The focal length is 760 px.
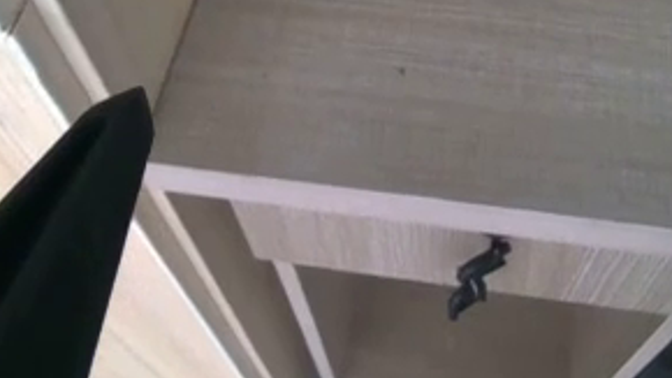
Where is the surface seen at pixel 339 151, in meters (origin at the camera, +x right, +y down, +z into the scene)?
(0.002, -0.018, 0.361)

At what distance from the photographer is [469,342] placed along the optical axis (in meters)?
0.915

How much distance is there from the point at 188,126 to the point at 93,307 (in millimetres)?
273

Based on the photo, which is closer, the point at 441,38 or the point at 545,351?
the point at 441,38

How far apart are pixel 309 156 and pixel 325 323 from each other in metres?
0.403

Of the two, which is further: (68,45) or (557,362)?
(557,362)

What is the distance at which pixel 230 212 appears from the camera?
0.514m

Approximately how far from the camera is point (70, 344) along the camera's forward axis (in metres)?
0.099

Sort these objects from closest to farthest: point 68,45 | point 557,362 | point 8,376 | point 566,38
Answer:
1. point 8,376
2. point 68,45
3. point 566,38
4. point 557,362

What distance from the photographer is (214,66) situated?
1.275ft

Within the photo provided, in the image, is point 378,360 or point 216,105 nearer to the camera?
point 216,105

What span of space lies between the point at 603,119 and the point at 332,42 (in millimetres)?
142

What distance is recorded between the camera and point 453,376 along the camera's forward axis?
898 mm

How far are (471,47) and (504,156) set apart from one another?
0.216 ft

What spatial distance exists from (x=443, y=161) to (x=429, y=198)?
0.068 feet

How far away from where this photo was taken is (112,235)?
0.371ft

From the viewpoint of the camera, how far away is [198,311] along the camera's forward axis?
0.527 meters

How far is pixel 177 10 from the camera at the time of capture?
1.276ft

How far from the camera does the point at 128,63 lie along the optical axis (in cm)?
34.4

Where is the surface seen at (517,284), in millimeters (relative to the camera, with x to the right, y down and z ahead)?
(111, 58, 461)

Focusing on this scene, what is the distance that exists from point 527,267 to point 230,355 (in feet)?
0.928

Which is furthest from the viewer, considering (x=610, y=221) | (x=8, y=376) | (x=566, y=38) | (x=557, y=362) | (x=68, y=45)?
(x=557, y=362)

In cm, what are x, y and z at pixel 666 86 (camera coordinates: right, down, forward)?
(16.6, -5.1, 36.9)
